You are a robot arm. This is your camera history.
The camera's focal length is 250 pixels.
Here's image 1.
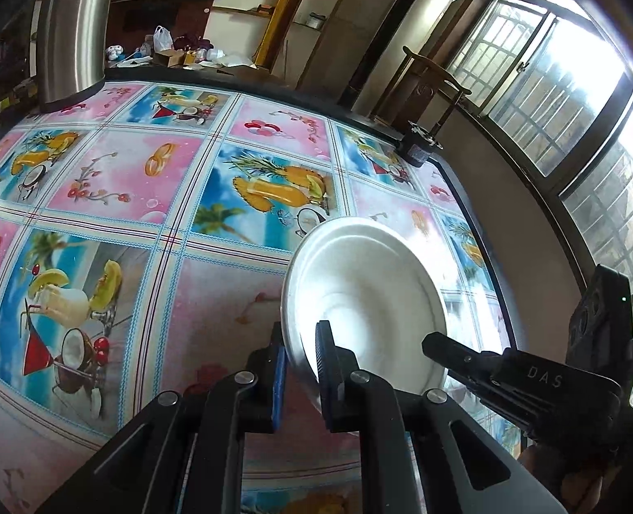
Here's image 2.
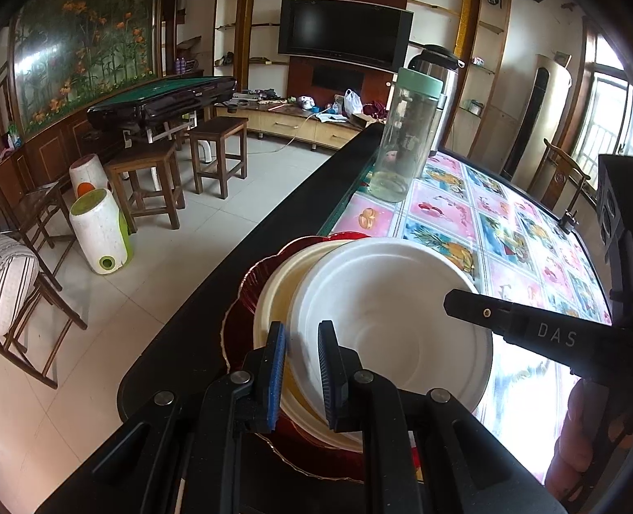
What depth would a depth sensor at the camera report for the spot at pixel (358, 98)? Looks like 203.9 centimetres.
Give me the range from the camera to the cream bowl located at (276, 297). Around 14.1 centimetres.
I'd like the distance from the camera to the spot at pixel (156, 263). Looks like 111.5 centimetres.
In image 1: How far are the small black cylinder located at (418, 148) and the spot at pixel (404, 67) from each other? Around 117.8 centimetres, point to point.
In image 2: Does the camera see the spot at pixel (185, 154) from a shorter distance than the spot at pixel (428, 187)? No.
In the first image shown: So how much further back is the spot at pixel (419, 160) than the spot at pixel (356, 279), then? 22.4 centimetres more distance.
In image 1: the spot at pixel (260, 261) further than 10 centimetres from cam Yes.
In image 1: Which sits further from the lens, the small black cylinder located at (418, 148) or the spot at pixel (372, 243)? The small black cylinder located at (418, 148) is the farther one.
